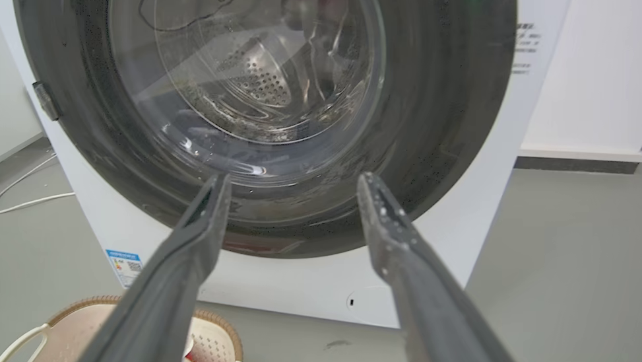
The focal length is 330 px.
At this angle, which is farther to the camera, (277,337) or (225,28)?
(277,337)

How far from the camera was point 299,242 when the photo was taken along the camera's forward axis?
0.422 meters

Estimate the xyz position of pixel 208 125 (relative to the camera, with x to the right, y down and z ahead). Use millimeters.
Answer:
(-152, -76, 425)

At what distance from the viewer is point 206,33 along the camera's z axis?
14.38 inches

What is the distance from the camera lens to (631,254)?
759 millimetres

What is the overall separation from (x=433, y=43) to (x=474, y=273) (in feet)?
1.915

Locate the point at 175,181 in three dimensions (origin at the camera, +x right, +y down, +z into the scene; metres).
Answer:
(-0.191, 0.001, 0.413)

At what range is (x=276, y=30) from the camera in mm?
358

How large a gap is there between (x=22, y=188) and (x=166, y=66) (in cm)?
103.1

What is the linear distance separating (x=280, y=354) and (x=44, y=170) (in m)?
1.113

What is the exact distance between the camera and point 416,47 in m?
0.286

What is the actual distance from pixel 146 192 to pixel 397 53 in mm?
352

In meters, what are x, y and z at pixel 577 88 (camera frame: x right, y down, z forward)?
(0.667, -0.240, 0.880)

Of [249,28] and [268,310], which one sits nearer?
[249,28]

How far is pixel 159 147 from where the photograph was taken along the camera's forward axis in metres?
0.399

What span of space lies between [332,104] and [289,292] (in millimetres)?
346

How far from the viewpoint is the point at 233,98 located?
0.413 meters

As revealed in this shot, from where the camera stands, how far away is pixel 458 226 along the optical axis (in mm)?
438

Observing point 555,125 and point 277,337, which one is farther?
point 555,125

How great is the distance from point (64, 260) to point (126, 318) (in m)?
0.914

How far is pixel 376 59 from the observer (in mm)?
315

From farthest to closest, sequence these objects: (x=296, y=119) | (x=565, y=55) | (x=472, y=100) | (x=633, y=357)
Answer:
(x=565, y=55) → (x=633, y=357) → (x=296, y=119) → (x=472, y=100)

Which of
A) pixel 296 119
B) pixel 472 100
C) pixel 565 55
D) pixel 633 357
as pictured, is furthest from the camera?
pixel 565 55
